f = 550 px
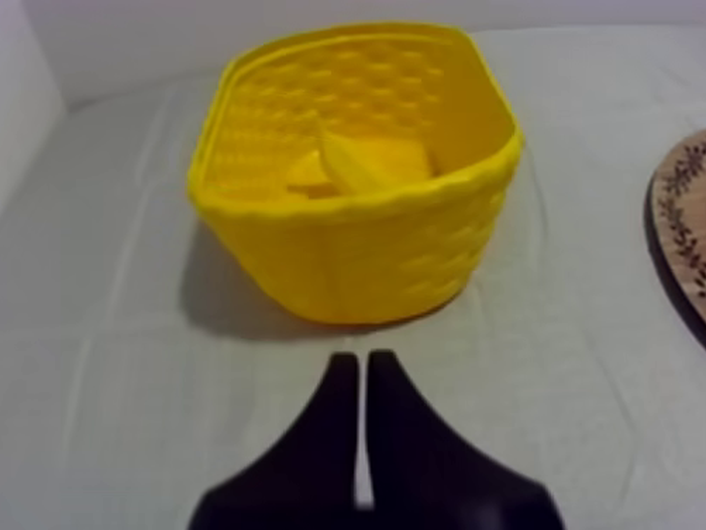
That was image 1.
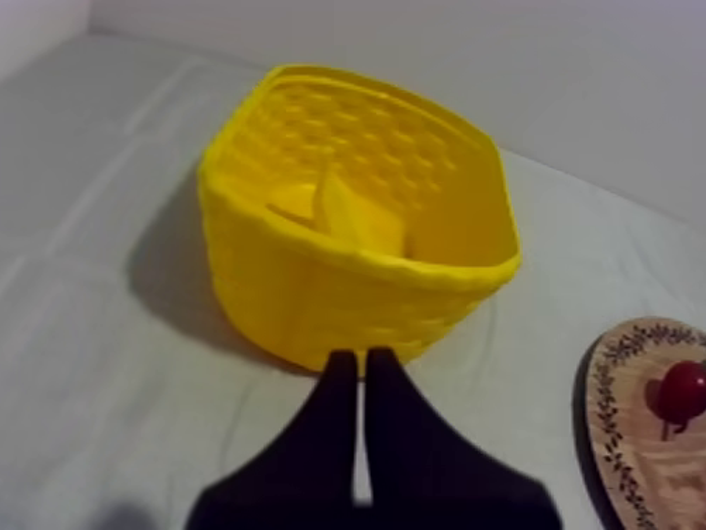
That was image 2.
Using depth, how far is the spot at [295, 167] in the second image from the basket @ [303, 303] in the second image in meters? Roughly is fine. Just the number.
0.21
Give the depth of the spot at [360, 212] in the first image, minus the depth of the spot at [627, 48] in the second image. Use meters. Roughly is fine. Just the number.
-0.36
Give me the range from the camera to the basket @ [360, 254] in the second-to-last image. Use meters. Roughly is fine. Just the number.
0.29
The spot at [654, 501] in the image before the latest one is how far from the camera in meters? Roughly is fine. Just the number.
0.24
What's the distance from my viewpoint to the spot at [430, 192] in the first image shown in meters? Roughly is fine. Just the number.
0.27
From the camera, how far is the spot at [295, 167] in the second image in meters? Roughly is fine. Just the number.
0.48
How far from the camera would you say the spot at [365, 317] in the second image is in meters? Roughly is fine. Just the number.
0.30
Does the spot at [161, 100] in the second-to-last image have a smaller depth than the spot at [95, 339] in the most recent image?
no
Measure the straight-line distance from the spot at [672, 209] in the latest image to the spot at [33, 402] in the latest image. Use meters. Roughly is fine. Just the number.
0.86
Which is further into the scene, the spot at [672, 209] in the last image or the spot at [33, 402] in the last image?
spot at [672, 209] in the last image
